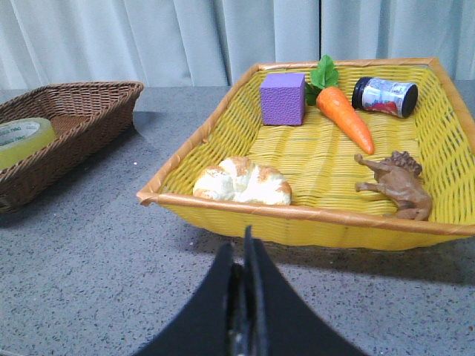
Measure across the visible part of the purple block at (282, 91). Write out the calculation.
True size ≈ 7.8 cm
Endpoints: (282, 73), (282, 124)
Size in the image = 124 − 73 = 51 px
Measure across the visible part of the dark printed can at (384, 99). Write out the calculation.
True size ≈ 4.3 cm
Endpoints: (382, 111), (388, 80)
Size in the image = √((388 − 382)² + (111 − 80)²) = 32 px
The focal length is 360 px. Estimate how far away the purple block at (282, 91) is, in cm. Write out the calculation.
Distance from the camera = focal length × true size ÷ size in the image = 360 × 7.8 ÷ 51 = 55.1 cm
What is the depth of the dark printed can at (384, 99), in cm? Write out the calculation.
Distance from the camera = focal length × true size ÷ size in the image = 360 × 4.3 ÷ 32 = 48.4 cm
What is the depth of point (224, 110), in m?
0.51
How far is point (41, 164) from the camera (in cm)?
45.4
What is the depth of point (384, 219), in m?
0.27
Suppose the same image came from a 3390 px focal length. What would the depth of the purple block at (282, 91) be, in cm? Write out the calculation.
Distance from the camera = focal length × true size ÷ size in the image = 3390 × 7.8 ÷ 51 = 518.5 cm
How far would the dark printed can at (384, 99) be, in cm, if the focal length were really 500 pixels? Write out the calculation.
Distance from the camera = focal length × true size ÷ size in the image = 500 × 4.3 ÷ 32 = 67.2 cm
